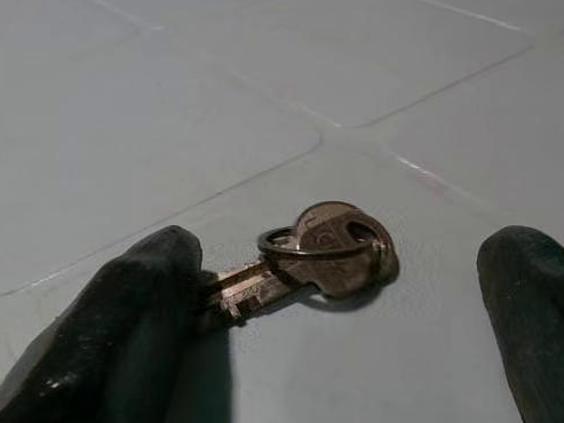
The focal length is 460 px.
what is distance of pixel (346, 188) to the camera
I'd say 5.1 in.

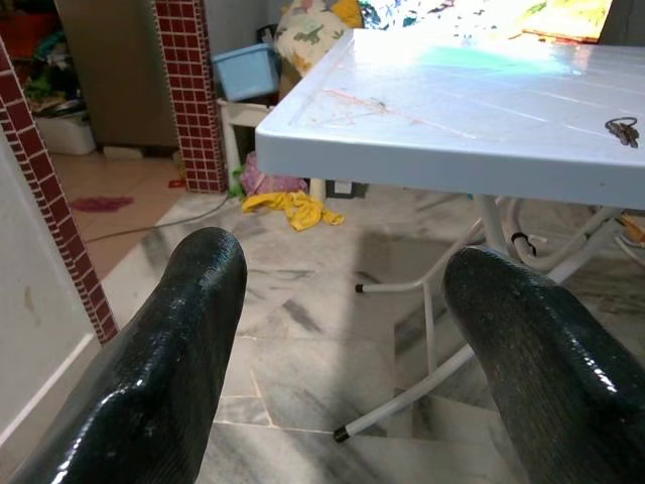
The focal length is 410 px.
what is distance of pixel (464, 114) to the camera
I'd say 17.8 in.

